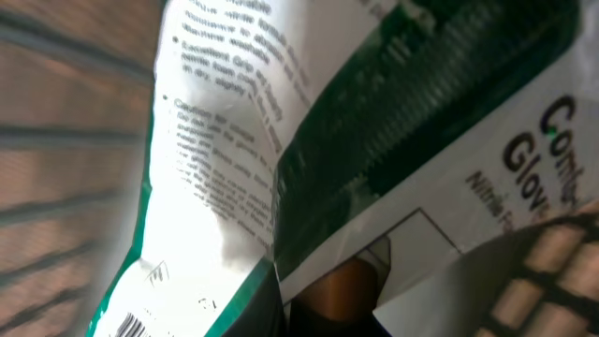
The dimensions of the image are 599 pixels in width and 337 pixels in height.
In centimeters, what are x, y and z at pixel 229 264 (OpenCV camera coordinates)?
(-3.2, 4.3, 13.6)

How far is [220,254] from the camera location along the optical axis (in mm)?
136

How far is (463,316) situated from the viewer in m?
0.190

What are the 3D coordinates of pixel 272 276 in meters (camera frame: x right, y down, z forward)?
(-0.008, 0.029, 0.082)

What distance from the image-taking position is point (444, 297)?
0.637ft

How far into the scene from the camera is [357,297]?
6.9cm

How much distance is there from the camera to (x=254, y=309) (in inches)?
2.52

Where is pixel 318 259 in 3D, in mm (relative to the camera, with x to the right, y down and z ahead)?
(4, 24, 79)

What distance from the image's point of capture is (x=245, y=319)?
0.198 feet

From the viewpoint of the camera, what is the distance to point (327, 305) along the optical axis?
0.216 feet

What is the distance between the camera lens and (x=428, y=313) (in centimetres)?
19.6

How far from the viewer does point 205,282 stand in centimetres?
13.8
